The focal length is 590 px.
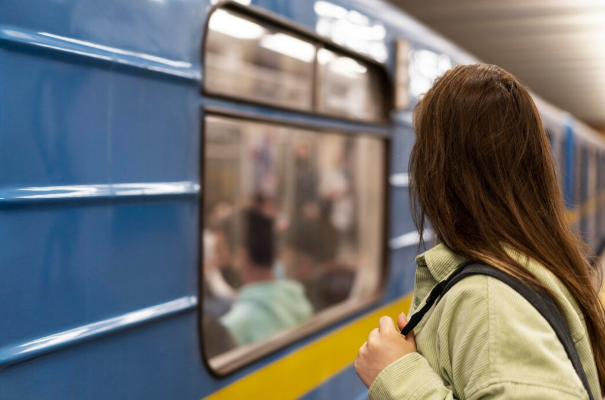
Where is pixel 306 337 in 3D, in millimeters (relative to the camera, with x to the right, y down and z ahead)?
(17, 540, 2312)

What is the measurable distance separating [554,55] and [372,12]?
33.0 feet

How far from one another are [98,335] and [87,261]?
0.61ft

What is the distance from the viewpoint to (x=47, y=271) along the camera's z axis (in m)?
1.30

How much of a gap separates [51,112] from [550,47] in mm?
10831

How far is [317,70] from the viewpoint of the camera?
7.86 ft

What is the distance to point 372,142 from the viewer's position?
2953mm

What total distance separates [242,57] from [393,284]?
1.93 metres

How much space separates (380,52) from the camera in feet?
9.11

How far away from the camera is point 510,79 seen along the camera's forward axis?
108cm

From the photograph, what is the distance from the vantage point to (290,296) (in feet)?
11.8

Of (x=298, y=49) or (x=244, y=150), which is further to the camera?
(x=244, y=150)

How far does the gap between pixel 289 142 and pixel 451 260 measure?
13.7 feet

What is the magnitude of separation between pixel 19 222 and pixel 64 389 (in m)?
0.40

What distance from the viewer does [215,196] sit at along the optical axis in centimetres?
466

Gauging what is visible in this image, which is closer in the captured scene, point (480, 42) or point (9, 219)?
point (9, 219)

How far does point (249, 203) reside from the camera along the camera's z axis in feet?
15.8

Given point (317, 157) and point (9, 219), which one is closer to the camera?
point (9, 219)

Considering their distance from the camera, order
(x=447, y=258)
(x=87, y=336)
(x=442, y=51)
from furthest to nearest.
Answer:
1. (x=442, y=51)
2. (x=87, y=336)
3. (x=447, y=258)

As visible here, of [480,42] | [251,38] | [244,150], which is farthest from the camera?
[480,42]

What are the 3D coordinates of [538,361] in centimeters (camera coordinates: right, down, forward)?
(36, 25, 91)

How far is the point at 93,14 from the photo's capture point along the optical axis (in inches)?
55.0

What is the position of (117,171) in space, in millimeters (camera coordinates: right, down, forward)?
(-459, -70, 1463)
